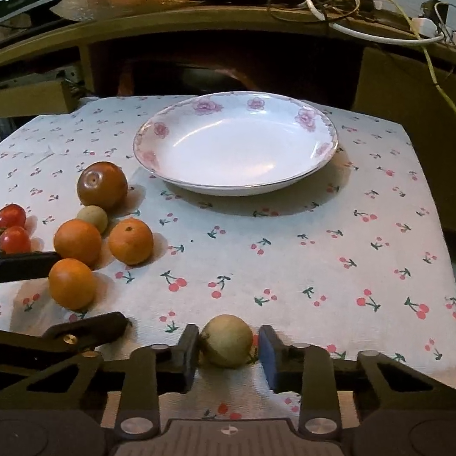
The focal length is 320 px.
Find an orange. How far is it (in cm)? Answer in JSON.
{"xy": [131, 239], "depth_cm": 20.1}
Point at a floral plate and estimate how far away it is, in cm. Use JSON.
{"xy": [237, 143], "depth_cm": 29.9}
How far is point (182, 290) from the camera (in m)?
0.197
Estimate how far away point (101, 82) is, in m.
0.431
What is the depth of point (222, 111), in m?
0.328
